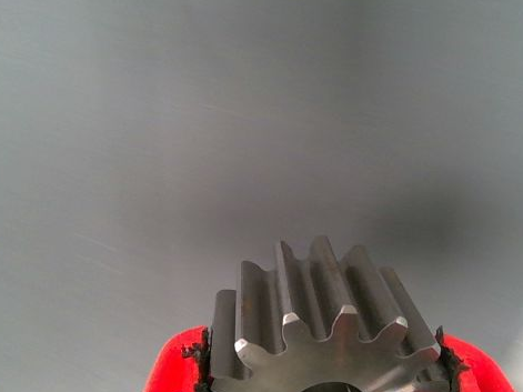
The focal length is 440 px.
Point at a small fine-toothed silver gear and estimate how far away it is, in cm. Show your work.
Position in the image: (325, 352)
Edge pixels: (211, 360), (440, 367)
Size in the image = sqrt((440 - 211)^2 + (367 - 360)^2) = 229 px
Physical size: about 4.4 cm
Depth = focal length * physical size / size in the image = 440 * 4.4 / 229 = 8.5 cm
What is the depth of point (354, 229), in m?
0.148
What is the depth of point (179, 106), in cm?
12.9
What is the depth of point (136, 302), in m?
0.167
